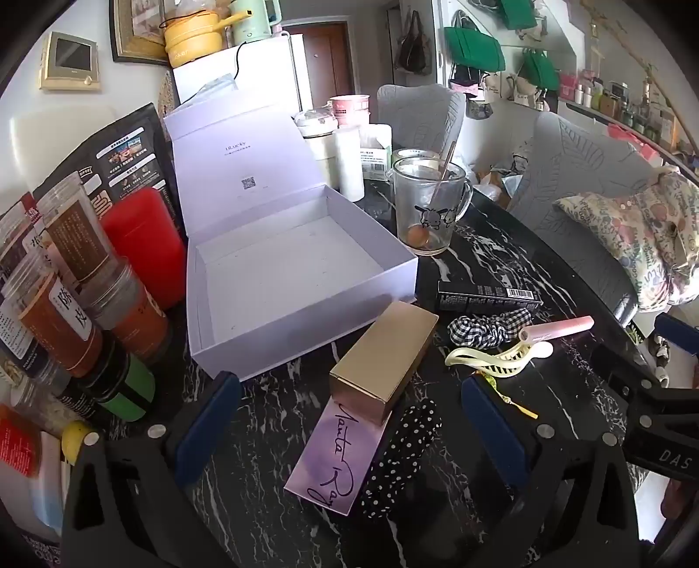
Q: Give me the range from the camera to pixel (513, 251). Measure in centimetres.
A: 32.9 cm
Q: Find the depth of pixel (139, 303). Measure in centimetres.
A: 22.2 cm
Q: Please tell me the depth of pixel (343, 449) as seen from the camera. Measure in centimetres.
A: 17.0 cm
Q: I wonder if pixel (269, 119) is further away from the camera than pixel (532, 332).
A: yes
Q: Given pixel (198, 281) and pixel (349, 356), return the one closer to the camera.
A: pixel (349, 356)
